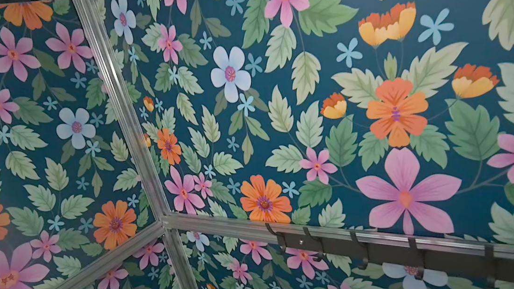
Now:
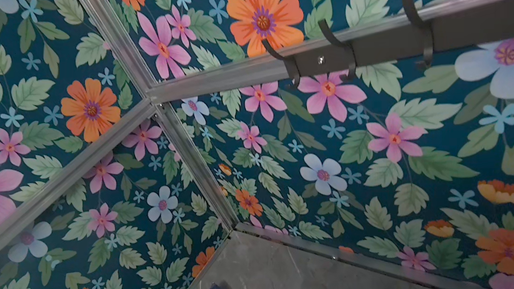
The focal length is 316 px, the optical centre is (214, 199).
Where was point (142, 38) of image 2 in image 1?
[169, 181]
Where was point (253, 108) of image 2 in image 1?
[246, 251]
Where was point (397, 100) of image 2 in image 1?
[348, 276]
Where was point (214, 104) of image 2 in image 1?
[214, 240]
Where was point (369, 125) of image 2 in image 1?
[329, 286]
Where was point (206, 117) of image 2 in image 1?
[205, 246]
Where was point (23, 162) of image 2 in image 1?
[52, 259]
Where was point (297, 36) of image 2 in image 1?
[286, 219]
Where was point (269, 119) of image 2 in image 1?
[257, 263]
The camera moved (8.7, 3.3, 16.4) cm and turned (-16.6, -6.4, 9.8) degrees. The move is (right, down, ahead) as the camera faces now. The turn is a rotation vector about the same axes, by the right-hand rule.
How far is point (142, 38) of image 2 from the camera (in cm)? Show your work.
Same point in image 1: (169, 181)
Lens distortion: small, but non-square pixels can throw off triangulation
Depth: about 62.1 cm
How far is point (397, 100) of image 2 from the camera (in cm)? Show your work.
Same point in image 1: (348, 276)
Lens distortion: small, but non-square pixels can throw off triangulation
Depth: about 39.5 cm
